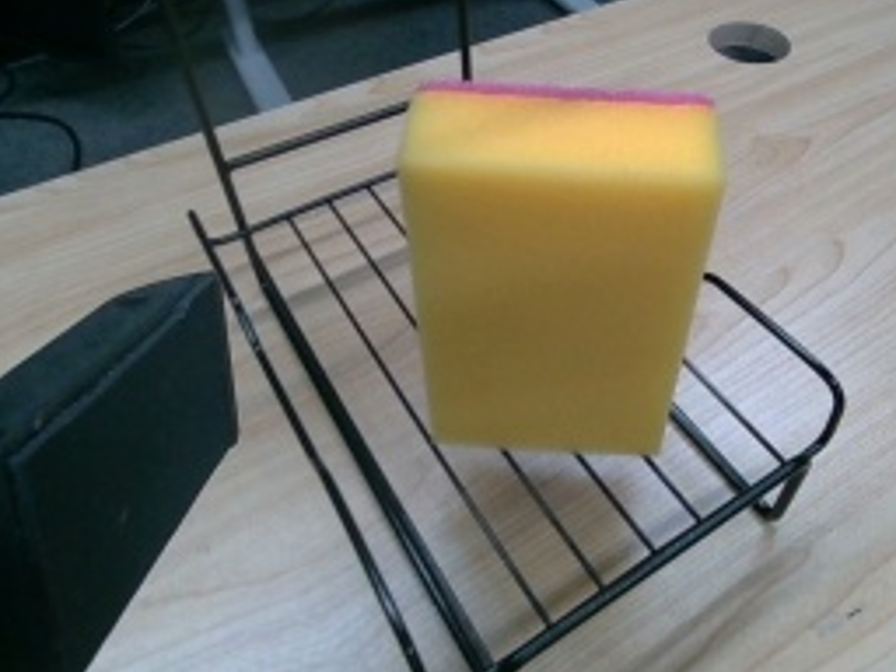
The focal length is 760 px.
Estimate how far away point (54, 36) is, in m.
1.366
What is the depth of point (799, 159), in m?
0.386
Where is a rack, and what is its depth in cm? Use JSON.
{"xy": [509, 540], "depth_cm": 25.0}
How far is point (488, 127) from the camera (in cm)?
16.5
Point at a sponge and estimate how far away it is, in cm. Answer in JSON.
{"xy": [558, 180], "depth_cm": 15.9}
